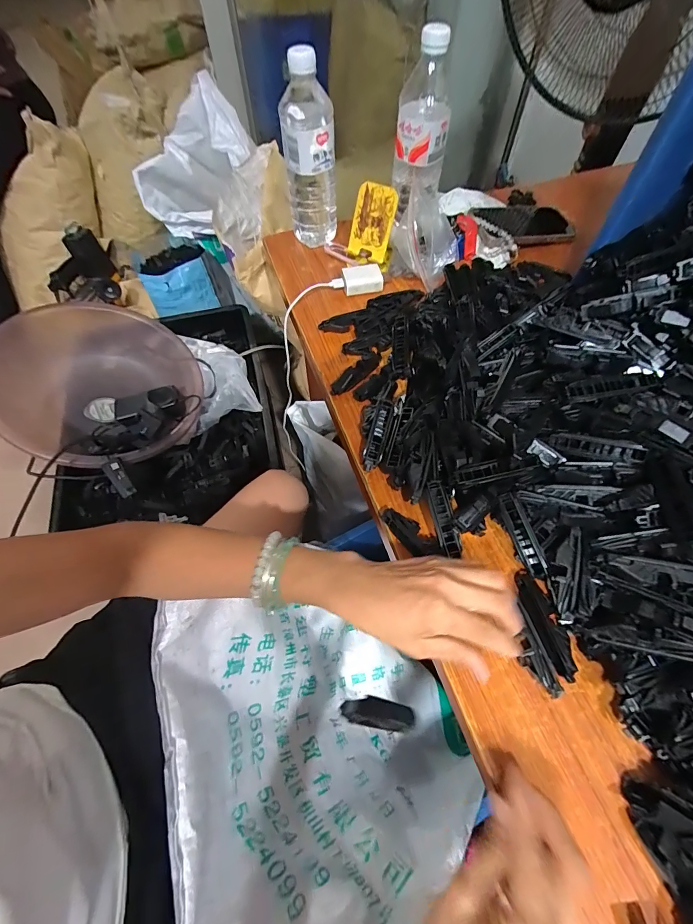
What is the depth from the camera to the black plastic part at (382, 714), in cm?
33.3
